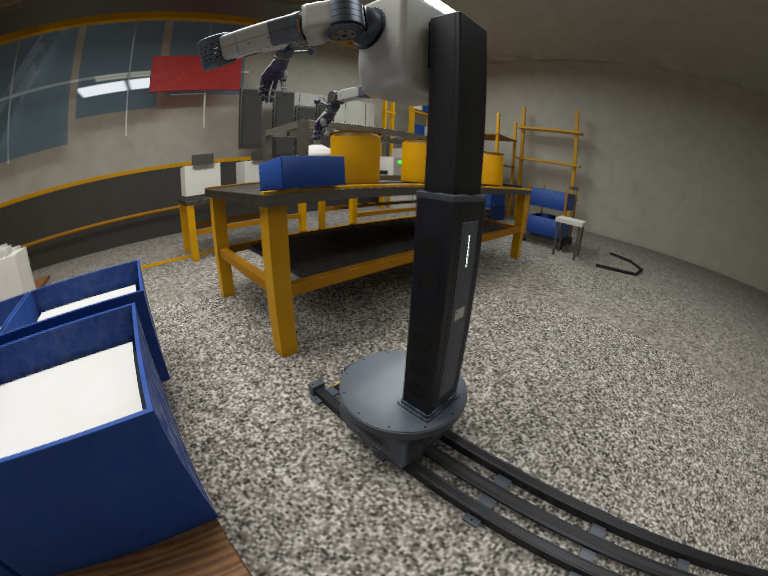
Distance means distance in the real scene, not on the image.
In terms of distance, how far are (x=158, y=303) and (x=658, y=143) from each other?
9.04m

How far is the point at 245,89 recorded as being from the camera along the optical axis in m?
4.49

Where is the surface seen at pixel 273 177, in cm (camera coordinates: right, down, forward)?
(-48.5, -48.5, 125.3)

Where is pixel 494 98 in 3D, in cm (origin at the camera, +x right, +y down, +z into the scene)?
(305.5, -524.0, 716.7)

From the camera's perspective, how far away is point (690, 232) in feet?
14.81

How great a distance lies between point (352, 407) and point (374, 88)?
93.0cm

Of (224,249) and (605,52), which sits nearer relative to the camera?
(224,249)

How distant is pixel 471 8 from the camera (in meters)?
4.06

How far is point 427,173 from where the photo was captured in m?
0.70

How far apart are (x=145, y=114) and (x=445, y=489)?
6553 millimetres

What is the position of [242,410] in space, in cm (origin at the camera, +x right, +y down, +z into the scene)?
(-62.2, 53.9, 120.5)

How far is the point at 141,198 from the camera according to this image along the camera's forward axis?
13.139 ft

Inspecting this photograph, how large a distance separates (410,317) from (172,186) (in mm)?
5444

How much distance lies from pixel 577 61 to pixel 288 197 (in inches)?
326.43

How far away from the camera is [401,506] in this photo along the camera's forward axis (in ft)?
2.76

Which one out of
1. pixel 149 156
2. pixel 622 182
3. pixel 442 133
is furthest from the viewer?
pixel 622 182

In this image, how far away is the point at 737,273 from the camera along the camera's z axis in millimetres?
3716

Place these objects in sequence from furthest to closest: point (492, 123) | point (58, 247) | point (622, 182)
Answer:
point (492, 123) → point (622, 182) → point (58, 247)

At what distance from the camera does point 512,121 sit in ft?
23.12

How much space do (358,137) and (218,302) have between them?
1.61 m

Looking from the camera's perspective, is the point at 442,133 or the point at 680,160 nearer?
the point at 442,133

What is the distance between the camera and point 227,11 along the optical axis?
125.47 inches

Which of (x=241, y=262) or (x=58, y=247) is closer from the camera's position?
(x=241, y=262)
